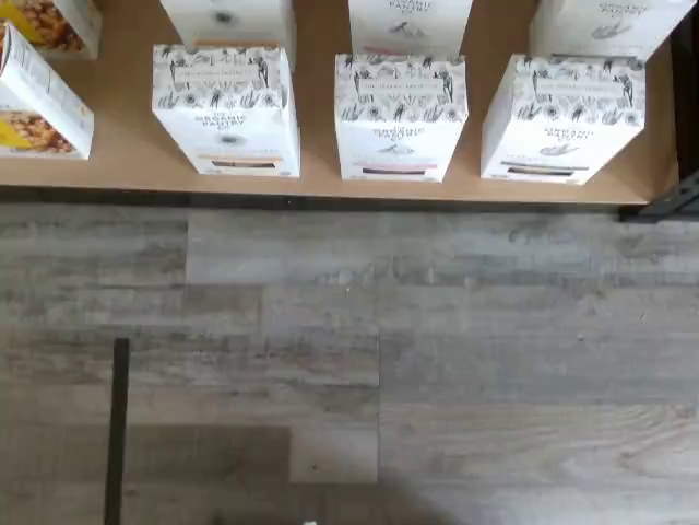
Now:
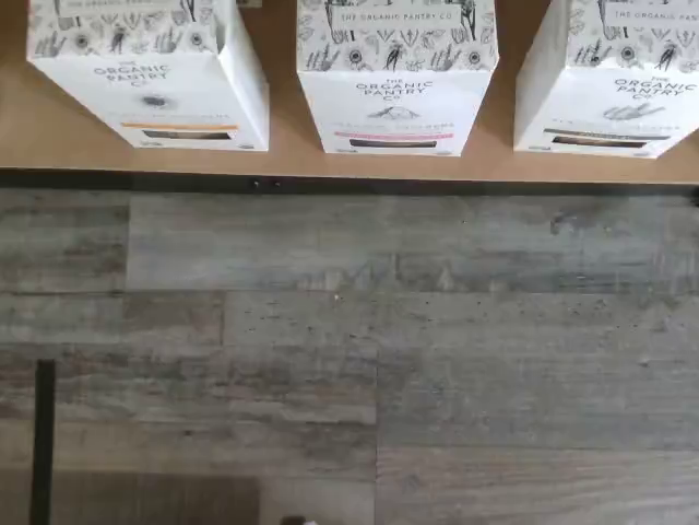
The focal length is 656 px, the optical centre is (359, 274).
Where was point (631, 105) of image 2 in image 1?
[557, 145]
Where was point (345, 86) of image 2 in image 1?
[365, 131]
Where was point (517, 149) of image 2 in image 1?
[483, 177]
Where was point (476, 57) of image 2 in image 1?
[453, 113]
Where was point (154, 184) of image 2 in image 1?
[207, 203]
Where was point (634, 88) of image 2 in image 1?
[557, 133]
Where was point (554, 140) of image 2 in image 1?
[509, 170]
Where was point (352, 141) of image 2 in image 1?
[364, 169]
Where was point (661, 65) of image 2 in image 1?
[573, 118]
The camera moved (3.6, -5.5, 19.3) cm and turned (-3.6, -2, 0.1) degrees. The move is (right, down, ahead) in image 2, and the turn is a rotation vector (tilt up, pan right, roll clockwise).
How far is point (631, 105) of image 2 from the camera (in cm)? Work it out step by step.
Match in image 1: (557, 145)
Lens distortion: small
Without the rotation = (557, 145) rotated by (3.6, 2, -0.1) degrees = (585, 99)
Disparity in x = 585 - 631 = -46 px
Pixels from centre = 585 - 359 = 226 px
Depth = (focal length × move right - pixels from centre × move ahead) / disparity = (656 × 3.6 - 226 × 19.3) / (-46) = (2361.6 - 4361.8) / (-46) = -2000.2 / (-46) = 43.5 cm
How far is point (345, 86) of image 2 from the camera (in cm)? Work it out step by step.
Match in image 1: (365, 131)
Lens distortion: small
Without the rotation = (365, 131) rotated by (3.6, 2, -0.1) degrees = (388, 87)
Disparity in x = 388 - 345 = 43 px
Pixels from centre = 388 - 359 = 29 px
Depth = (focal length × move right - pixels from centre × move ahead) / disparity = (656 × 3.6 - 29 × 19.3) / 43 = (2361.6 - 559.7) / 43 = 1801.9 / 43 = 41.9 cm
